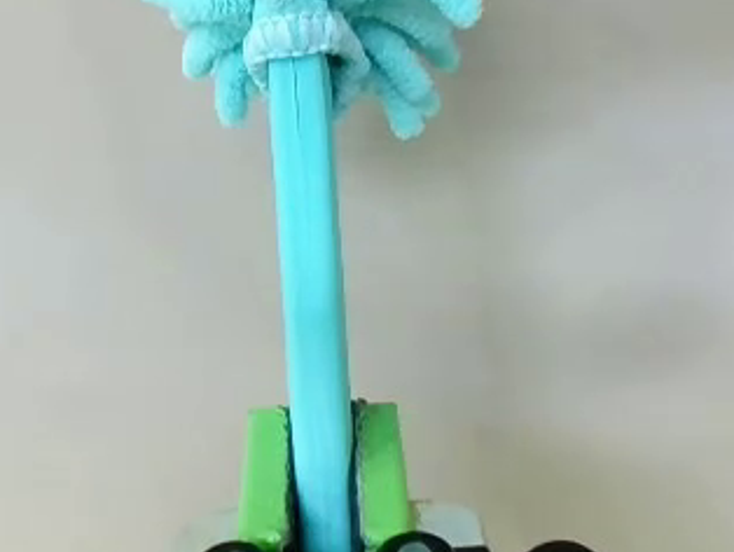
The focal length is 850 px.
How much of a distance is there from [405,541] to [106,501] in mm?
227

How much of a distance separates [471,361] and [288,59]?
150 millimetres

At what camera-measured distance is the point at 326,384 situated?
0.131 meters

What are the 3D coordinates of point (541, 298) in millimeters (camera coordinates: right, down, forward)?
(53, 7, 255)

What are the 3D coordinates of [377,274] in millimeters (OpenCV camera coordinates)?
(4, 0, 274)

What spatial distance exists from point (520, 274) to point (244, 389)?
0.102 m

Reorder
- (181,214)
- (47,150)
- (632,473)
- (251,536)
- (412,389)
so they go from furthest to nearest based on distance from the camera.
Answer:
(47,150) → (181,214) → (412,389) → (632,473) → (251,536)

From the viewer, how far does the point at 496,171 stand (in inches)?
10.29

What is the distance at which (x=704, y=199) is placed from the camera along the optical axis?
23.9cm

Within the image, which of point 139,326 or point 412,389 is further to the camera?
point 139,326

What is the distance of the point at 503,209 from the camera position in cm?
26.0

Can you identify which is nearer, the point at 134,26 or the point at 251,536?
the point at 251,536

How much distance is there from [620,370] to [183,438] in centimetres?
15.2

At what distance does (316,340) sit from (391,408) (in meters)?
0.023

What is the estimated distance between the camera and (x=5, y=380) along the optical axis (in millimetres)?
327

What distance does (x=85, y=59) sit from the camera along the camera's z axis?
32.2cm

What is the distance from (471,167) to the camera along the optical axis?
265 millimetres

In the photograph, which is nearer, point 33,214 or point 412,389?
point 412,389

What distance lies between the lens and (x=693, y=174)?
24.0 cm

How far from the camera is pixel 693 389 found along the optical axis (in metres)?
0.237

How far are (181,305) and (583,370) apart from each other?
141mm

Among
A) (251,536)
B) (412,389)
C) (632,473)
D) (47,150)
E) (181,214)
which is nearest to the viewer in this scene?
(251,536)

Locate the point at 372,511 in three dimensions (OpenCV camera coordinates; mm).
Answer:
(1, 34, 122)
